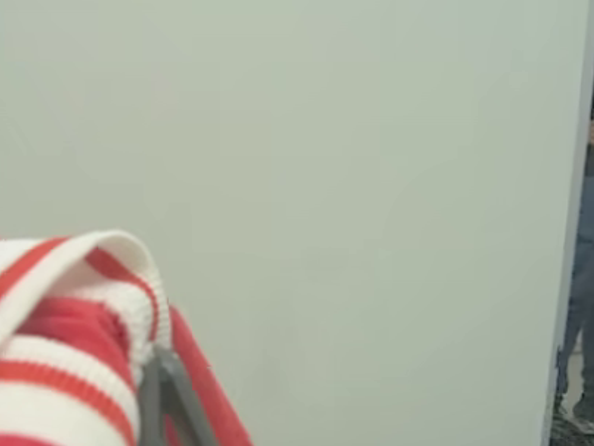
* **farther one between pixel (x=522, y=55) and pixel (x=225, y=109):** Pixel (x=522, y=55).
* **camera depth of pixel (x=211, y=257):** 32.5 inches.
* **pixel (x=211, y=15) distance from viewpoint:** 32.0 inches.
* **3D dist pixel (x=225, y=109) to pixel (x=211, y=257):** 6.5 inches.
